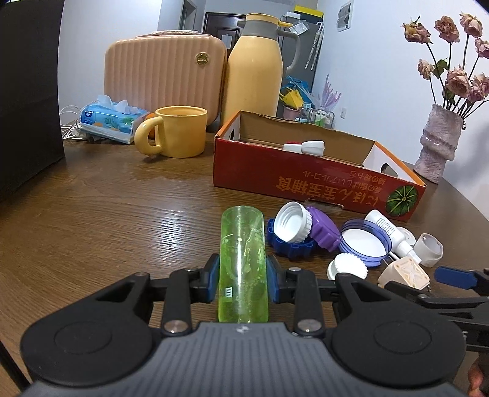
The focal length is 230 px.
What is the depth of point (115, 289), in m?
0.079
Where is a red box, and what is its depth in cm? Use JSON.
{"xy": [350, 177], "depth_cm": 27.9}
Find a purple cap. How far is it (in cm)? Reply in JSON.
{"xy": [325, 232], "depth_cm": 21.0}
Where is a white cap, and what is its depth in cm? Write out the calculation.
Location: (292, 223)
Endpoints: (282, 240), (304, 207)
Apparent size = sqrt((304 - 282)^2 + (240 - 207)^2) = 40 px
True size: about 3.7 cm
Depth = focal length * true size / apparent size = 230 * 3.7 / 40 = 21.3 cm
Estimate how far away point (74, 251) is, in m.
0.178
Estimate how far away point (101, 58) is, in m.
2.021
